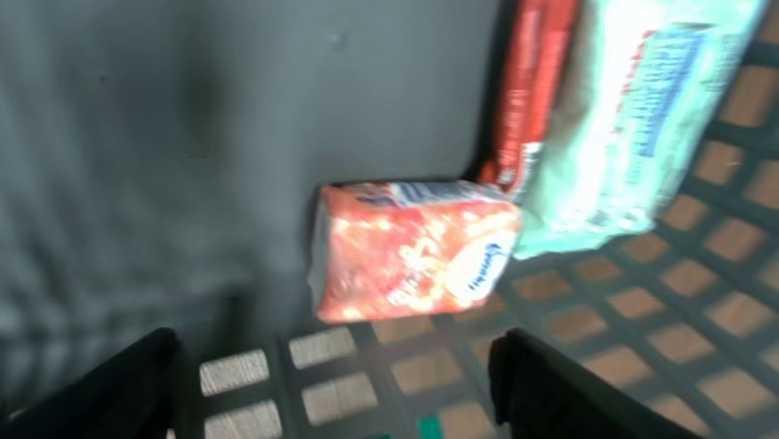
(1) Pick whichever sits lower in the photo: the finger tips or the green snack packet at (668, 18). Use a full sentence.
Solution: The finger tips are lower in the photo.
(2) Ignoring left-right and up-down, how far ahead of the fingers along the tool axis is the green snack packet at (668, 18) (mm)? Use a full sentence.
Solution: Measured along the approach axis, the fingertips are short of the green snack packet at (668, 18) by 93 mm.
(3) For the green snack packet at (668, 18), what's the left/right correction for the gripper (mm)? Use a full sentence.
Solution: Relative to the jaws, the side-to-side position of the green snack packet at (668, 18) is 113 mm to the right.
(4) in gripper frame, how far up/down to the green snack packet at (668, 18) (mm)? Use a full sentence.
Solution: The gripper's vertical error to the green snack packet at (668, 18), expressed in its own frame, is 60 mm up.
